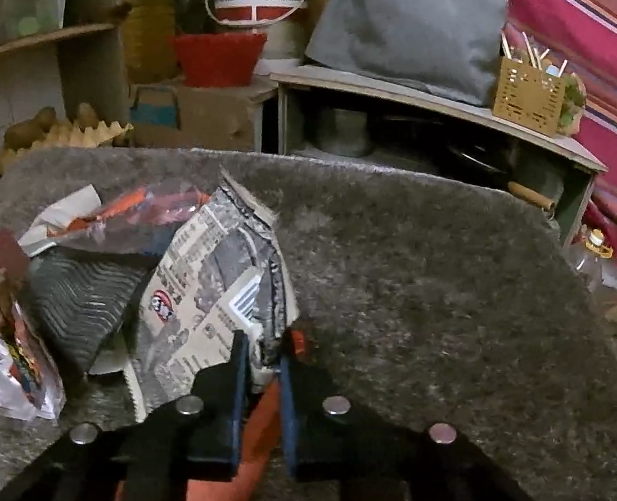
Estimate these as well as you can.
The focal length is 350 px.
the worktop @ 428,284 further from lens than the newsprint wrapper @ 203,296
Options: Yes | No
Yes

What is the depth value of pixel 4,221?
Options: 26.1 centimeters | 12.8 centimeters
26.1 centimeters

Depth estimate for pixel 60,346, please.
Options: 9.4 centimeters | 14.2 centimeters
14.2 centimeters

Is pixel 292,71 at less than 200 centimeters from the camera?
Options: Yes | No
Yes

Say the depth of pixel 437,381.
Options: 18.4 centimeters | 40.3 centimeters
18.4 centimeters

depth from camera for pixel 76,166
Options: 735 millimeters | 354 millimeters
354 millimeters

